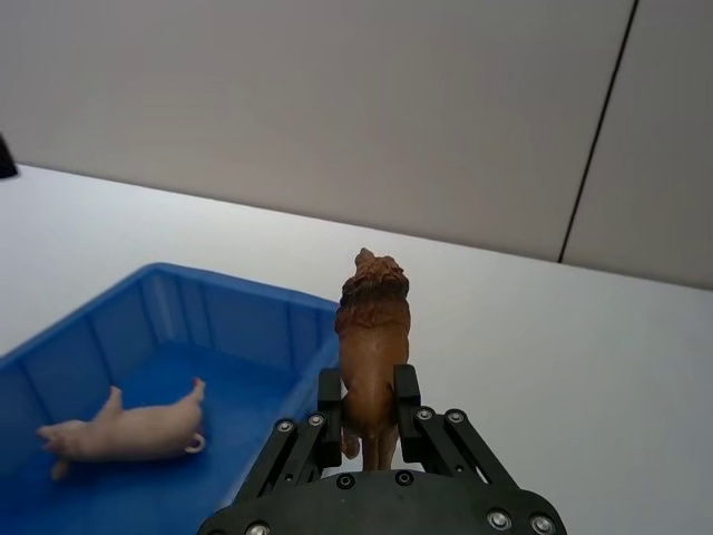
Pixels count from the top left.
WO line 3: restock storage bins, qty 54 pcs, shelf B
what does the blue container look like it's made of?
It looks like it's made of plastic.

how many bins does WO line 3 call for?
Line 3 calls for 54 pcs.

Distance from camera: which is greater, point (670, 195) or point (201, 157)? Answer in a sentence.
Of point (670, 195) and point (201, 157), the one sitting further away is point (201, 157).

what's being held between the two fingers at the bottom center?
a brown toy lion

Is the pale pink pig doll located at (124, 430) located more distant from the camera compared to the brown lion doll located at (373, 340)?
yes

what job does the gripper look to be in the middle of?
moving toy animals to or from a bin

